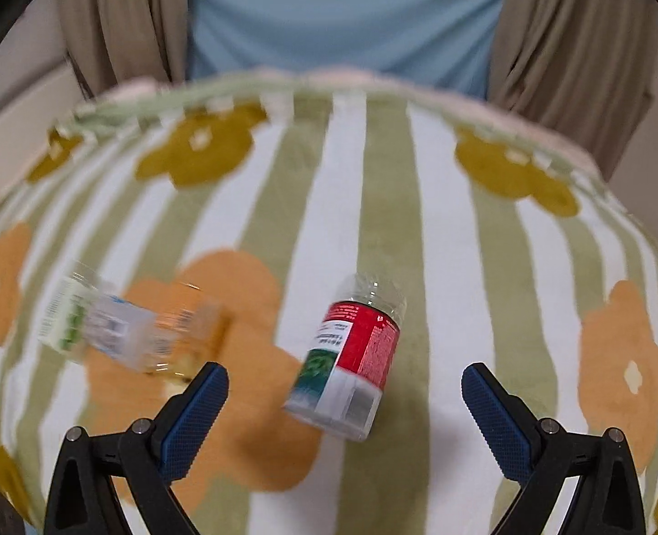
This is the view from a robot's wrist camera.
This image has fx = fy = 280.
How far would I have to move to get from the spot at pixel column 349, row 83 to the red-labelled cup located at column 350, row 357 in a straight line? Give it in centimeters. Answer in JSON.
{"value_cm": 51.4}

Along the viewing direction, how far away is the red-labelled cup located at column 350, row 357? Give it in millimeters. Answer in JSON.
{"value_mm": 159}

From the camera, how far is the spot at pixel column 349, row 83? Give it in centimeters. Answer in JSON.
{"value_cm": 46.2}

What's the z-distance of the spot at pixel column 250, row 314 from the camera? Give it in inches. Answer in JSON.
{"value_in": 9.1}

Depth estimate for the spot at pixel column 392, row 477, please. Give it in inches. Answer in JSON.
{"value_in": 6.1}

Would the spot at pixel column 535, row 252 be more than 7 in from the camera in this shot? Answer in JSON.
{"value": true}

